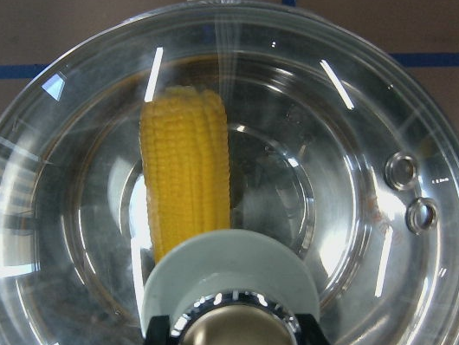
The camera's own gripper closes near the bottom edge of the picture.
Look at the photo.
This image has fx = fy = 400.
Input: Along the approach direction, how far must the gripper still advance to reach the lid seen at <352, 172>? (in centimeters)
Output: Still 9.4 centimeters.
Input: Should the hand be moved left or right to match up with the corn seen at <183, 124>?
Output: For the corn seen at <183, 124>, it's left.
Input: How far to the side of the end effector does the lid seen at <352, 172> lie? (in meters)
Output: For the lid seen at <352, 172>: 0.081 meters to the right.
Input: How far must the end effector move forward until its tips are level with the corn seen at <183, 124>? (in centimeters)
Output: Roughly 5.8 centimeters.
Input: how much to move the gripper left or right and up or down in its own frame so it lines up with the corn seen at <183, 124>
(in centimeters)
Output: The in-plane displacement from the gripper axis to the corn seen at <183, 124> amounts to 2.2 centimeters to the left and 8.8 centimeters up.
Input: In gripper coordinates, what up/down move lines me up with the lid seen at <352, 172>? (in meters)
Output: In the end effector's frame, the vertical correction needed to align with the lid seen at <352, 172> is 0.061 meters up.
